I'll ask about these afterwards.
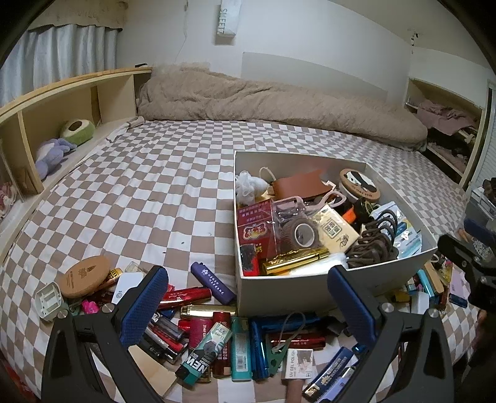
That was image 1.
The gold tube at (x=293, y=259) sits 200 millimetres from the camera.
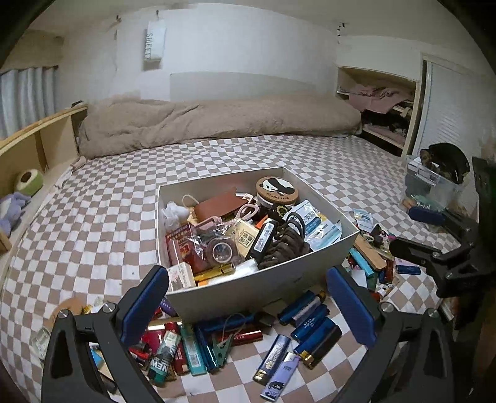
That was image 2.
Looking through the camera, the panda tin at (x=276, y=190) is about 414 millimetres away.
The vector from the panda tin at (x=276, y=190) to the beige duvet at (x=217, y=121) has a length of 738 millimetres.
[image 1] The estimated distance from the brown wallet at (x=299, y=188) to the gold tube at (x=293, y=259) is 148 millimetres.
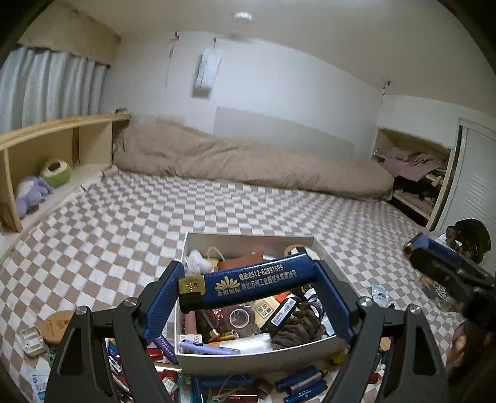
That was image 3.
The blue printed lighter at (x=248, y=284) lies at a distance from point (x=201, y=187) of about 851 millimetres.
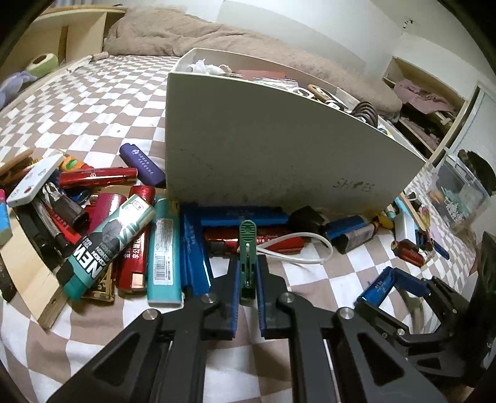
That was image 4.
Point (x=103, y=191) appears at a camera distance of 131 millimetres.
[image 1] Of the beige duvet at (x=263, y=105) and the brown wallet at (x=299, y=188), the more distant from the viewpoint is the beige duvet.
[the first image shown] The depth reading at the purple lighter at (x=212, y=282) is 246 millimetres.
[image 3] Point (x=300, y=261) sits 106 millimetres from the camera.
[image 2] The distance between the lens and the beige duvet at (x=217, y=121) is 953 millimetres.
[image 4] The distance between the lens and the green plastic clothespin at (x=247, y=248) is 117 millimetres.
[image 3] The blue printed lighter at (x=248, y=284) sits 100 millimetres from the camera.
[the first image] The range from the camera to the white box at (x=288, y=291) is 166 millimetres.
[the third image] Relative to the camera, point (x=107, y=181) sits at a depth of 701 millimetres.
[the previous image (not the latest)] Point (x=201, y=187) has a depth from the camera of 905 millimetres.
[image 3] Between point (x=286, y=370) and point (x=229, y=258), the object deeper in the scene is point (x=229, y=258).
